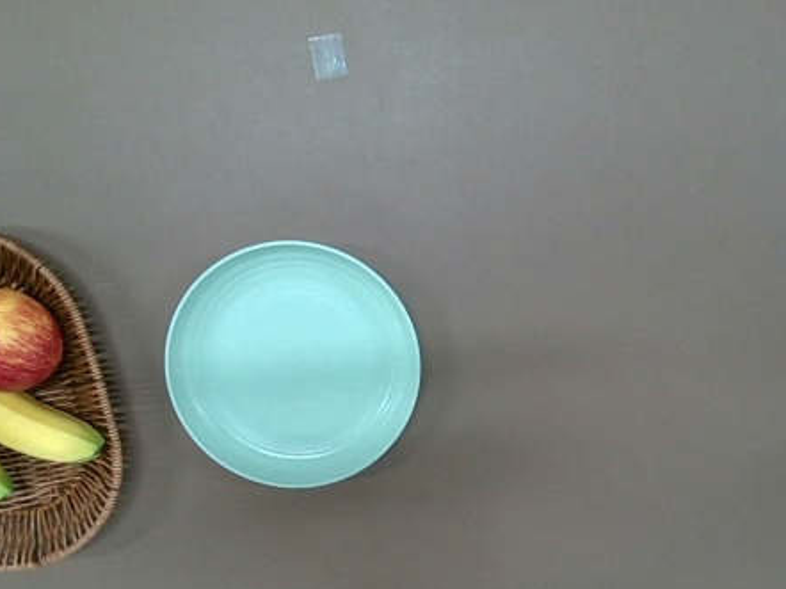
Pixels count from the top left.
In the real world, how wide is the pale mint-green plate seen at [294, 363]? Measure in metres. 0.199
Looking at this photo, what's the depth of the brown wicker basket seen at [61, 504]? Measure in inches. 22.5
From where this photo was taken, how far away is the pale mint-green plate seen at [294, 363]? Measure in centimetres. 55.7
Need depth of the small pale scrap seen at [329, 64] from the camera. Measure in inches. 20.1
